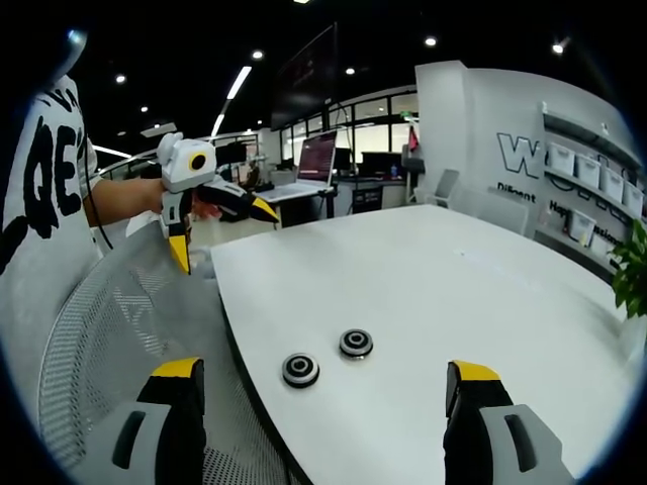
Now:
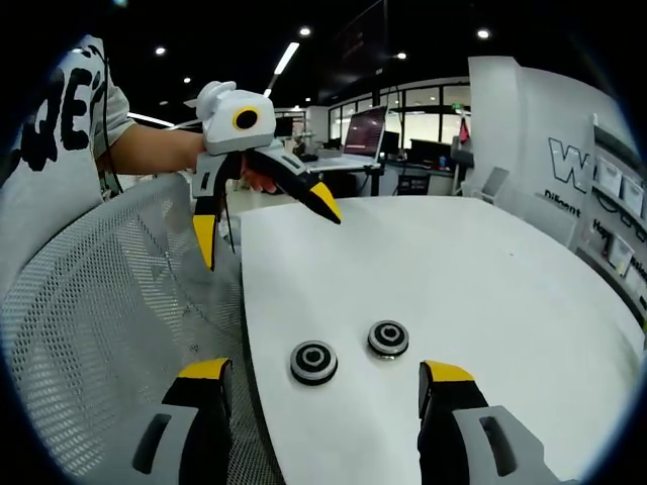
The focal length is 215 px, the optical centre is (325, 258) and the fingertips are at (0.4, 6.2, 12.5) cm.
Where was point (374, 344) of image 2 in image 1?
[345, 348]
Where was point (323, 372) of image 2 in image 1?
[309, 376]
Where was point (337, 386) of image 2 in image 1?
[321, 386]
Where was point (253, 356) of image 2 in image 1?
[248, 369]
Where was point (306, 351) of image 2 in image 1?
[293, 361]
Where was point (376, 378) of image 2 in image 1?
[351, 376]
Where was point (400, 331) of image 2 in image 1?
[364, 336]
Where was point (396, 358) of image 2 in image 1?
[365, 357]
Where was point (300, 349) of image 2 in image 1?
[289, 360]
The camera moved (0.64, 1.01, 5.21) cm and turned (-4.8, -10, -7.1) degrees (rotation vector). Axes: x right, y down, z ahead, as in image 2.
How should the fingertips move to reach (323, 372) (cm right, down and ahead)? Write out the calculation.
Match in image 1: (309, 376)
Lens distortion: too large to triangulate
Estimated depth ≈ 16.5 cm
Right of the camera ≈ -0.2 cm
Down from the camera ≈ 9.8 cm
From the fingertips = (right, down, depth) − fingertips = (-0.2, 9.8, 16.5) − (0.4, 6.2, 12.5) = (-0.6, 3.6, 4.0) cm
If I closed now, would that point be between the fingertips? no
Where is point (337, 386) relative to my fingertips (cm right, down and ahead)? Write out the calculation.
Match in image 1: (321, 386)
Lens distortion: too large to triangulate
Estimated depth ≈ 17.0 cm
Right of the camera ≈ 1.0 cm
Down from the camera ≈ 11.7 cm
From the fingertips = (right, down, depth) − fingertips = (1.0, 11.7, 17.0) − (0.4, 6.2, 12.5) = (0.6, 5.5, 4.5) cm
If I closed now, would that point be between the fingertips? no
